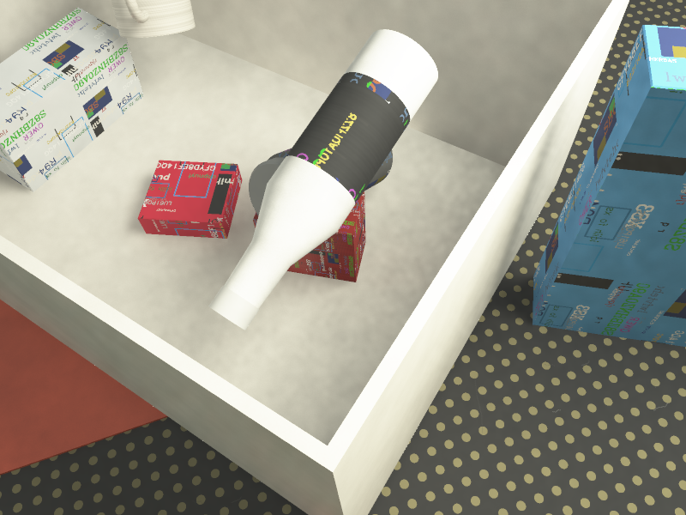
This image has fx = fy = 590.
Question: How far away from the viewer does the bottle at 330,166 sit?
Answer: 392 millimeters

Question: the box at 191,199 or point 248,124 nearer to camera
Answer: the box at 191,199

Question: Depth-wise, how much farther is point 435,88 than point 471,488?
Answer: 142 millimeters

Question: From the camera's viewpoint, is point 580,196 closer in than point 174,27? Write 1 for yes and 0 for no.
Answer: 1

